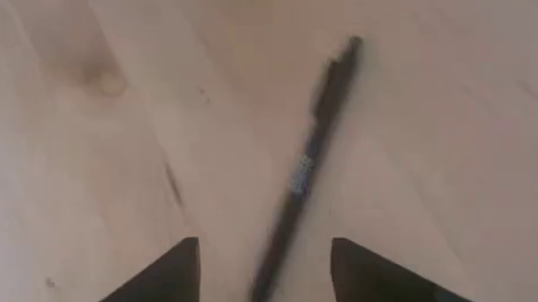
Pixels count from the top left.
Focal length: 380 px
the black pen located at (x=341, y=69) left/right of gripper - right
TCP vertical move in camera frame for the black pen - up
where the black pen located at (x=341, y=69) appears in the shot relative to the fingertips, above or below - above
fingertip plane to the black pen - 9.9 centimeters
